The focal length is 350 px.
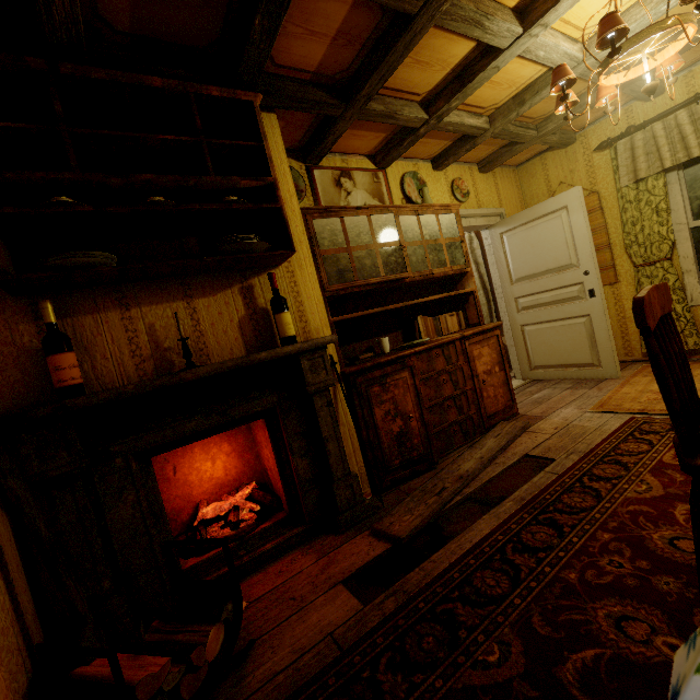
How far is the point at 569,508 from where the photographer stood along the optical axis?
1.89m

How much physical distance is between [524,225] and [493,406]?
2339 mm

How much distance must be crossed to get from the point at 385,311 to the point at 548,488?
72.5 inches

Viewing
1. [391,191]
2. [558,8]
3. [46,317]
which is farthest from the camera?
[391,191]

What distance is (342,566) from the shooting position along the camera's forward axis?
1.89 m

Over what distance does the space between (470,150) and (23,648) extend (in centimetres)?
484

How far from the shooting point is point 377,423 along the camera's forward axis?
262 centimetres

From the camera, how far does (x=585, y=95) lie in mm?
3422

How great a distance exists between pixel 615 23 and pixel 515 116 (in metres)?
1.51

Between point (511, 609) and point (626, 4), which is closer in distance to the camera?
point (511, 609)

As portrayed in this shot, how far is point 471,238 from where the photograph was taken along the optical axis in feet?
18.7

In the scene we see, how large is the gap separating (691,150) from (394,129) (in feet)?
9.62

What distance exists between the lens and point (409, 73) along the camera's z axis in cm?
254

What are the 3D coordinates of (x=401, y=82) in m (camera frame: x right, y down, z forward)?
(0.39, -1.99, 2.61)

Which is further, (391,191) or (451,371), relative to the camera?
(391,191)

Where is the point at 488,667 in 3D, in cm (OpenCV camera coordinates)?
(47, 107, 118)

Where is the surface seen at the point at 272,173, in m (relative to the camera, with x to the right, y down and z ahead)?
(-0.46, -1.05, 2.08)

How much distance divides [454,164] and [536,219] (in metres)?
1.18

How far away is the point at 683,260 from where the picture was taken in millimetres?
3750

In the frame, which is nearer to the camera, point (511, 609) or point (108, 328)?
point (511, 609)

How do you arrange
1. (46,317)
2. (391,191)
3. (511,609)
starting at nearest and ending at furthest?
(511,609) → (46,317) → (391,191)

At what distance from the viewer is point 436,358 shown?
3.03 m

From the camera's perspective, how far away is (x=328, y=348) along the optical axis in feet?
8.23
